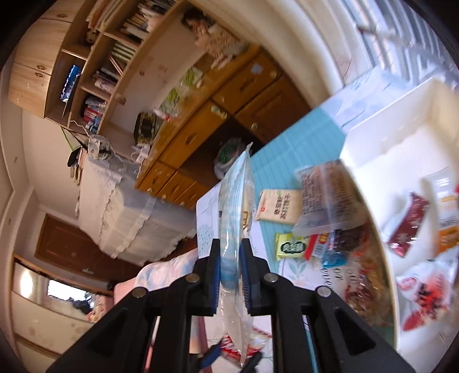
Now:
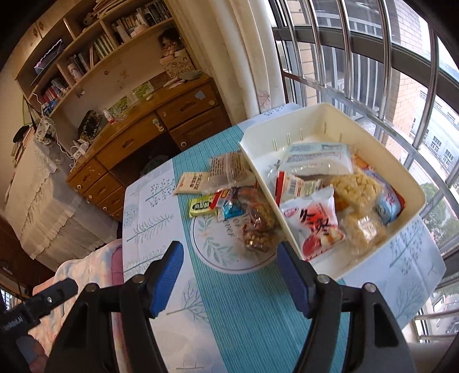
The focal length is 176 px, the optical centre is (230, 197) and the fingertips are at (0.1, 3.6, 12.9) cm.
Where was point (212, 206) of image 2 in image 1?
[308, 254]
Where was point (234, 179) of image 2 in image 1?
[338, 218]
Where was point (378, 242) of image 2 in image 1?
out of view
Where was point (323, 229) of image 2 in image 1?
[433, 312]
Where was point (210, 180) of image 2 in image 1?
[304, 216]
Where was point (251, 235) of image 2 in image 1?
[354, 300]
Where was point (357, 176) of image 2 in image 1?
out of view
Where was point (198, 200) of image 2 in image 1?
[287, 238]
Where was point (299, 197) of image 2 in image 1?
[422, 263]
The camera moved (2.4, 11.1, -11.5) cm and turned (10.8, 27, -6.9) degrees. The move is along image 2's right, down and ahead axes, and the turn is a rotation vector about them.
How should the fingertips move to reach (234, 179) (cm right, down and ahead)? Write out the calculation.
Match in image 1: (338, 218)
Lens distortion: significant, but it mostly cancels in the depth
Without the rotation = (338, 218) rotated by (-10.8, -27, 6.9) degrees = (241, 255)
Parallax in y = 255 - 179 = 76 px
Pixels from centre = 255 - 197 = 58 px
Depth = (focal length × move down - pixels from centre × move ahead) / parallax = (176 × 11.1 - 58 × (-11.5)) / 76 = (1953.6 - (-667)) / 76 = 2620.6 / 76 = 34.5 cm
Right of the camera = (x - centre x) × depth / focal length = (234 - 230) × 34.5 / 176 = 0.8 cm
Down from the camera = (y - centre y) × depth / focal length = (179 - 197) × 34.5 / 176 = -3.5 cm
From the fingertips = (right, down, depth) - fingertips = (0.8, -3.5, 34.5) - (0.1, 3.6, 12.9) = (0.7, -7.1, 21.6) cm
Would closing now pinch that exact spot? no
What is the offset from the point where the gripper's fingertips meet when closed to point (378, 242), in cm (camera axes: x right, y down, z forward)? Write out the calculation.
Match in image 1: out of view, so can't triangulate
Estimated depth ≈ 19.1 cm
Right of the camera ≈ 22.7 cm
Down from the camera ≈ 6.9 cm
From the fingertips = (right, down, depth) - fingertips = (22.7, 6.9, 19.1) - (0.1, 3.6, 12.9) = (22.6, 3.3, 6.2) cm
Would closing now pinch that exact spot? no
